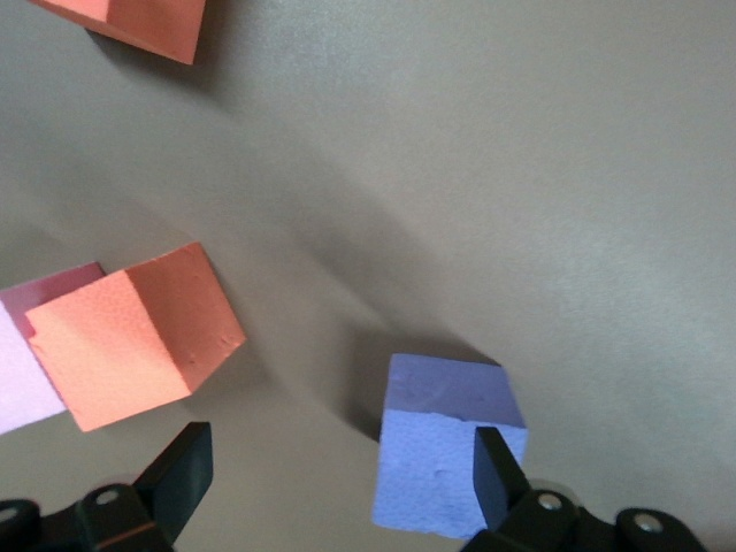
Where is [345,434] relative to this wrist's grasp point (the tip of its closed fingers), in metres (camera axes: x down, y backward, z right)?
(0.026, -0.091, -0.005)

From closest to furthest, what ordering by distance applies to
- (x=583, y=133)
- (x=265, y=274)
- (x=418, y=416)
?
(x=418, y=416) < (x=583, y=133) < (x=265, y=274)

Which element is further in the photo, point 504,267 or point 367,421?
point 367,421

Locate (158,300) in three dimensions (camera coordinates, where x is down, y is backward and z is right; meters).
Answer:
(0.009, -0.191, -0.092)

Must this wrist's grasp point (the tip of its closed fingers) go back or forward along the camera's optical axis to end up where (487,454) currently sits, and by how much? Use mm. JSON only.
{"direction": "back", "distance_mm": 31}

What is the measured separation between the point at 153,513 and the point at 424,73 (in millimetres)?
196

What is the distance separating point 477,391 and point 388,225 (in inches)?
3.55

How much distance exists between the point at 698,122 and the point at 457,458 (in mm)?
181

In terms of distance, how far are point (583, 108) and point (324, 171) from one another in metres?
0.12

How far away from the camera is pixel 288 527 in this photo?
276 millimetres

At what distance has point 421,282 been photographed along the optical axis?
228 millimetres

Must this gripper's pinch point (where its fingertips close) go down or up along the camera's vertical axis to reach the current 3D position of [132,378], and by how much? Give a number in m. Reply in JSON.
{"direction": "up", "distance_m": 0.020}

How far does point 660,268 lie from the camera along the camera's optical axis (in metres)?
0.21

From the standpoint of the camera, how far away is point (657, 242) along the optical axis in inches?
8.25

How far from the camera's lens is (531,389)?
0.772 feet

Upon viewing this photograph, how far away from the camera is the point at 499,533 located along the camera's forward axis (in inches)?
3.44

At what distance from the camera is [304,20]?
0.20 meters

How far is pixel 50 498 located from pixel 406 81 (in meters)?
0.34

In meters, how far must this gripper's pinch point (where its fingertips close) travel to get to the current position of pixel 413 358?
0.08

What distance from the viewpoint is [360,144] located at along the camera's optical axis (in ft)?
0.70

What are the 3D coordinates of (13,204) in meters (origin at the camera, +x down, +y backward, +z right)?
(-0.042, -0.244, -0.198)

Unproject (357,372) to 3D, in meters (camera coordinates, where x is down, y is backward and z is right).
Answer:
(0.050, -0.245, -0.008)

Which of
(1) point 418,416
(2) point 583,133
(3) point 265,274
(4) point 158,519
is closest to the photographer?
(4) point 158,519

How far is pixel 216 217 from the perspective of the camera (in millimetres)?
232

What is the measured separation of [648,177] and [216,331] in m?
0.22

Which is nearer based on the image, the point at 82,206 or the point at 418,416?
the point at 418,416

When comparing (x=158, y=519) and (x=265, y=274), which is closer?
(x=158, y=519)
